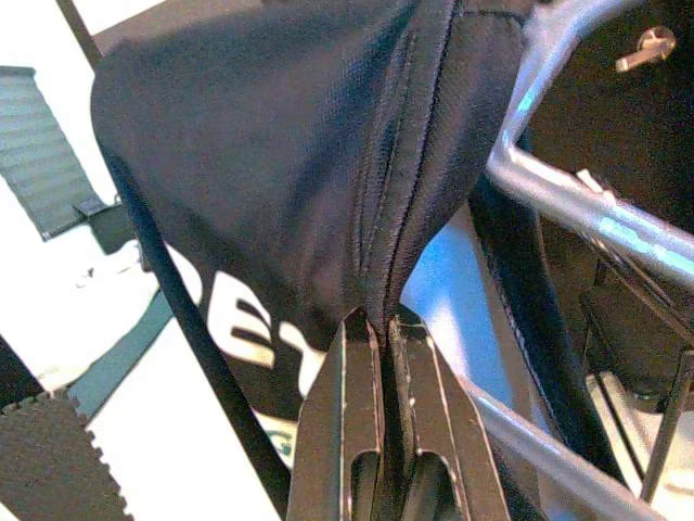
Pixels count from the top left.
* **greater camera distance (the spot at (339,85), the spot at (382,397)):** the spot at (339,85)
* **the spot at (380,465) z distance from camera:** 7 centimetres
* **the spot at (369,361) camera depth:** 8 centimetres
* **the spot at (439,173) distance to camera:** 8 centimetres
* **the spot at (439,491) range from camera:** 7 centimetres
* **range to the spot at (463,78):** 8 centimetres
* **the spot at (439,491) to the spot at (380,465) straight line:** 1 centimetre
